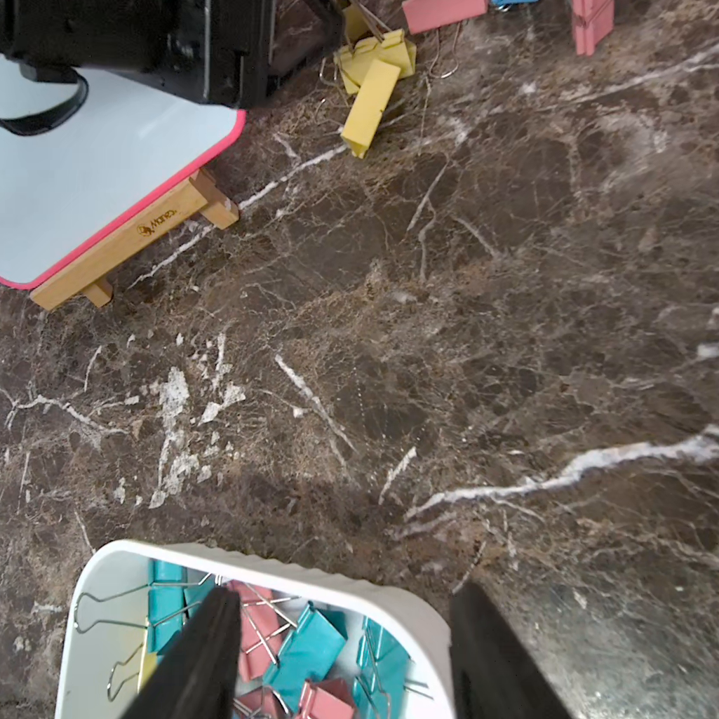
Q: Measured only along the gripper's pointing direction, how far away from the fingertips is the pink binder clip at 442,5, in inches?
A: ~11.6 inches
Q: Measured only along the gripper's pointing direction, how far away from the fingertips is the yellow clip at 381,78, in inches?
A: ~11.0 inches
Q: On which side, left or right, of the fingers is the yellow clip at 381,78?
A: Right
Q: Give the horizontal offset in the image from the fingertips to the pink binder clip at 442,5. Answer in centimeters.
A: Right 6.4 centimeters
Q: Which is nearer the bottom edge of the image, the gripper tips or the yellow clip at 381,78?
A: The gripper tips
